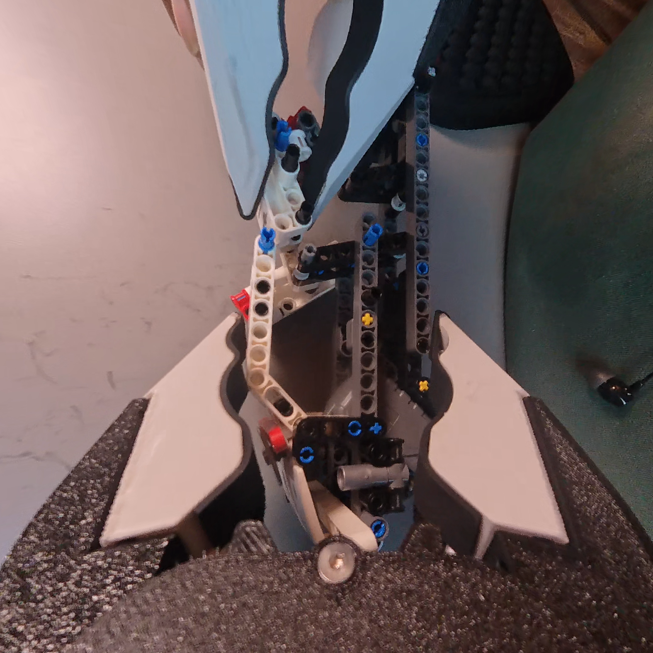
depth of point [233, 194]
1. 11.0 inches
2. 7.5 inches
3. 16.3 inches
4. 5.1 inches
2
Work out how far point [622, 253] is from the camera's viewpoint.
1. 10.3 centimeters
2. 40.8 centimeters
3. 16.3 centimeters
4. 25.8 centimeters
3
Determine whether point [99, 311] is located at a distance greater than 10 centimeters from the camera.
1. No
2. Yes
2
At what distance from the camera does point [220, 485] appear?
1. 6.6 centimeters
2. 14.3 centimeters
1
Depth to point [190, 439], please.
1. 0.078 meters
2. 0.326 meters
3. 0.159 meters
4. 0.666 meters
1
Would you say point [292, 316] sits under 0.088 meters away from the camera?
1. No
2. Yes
1
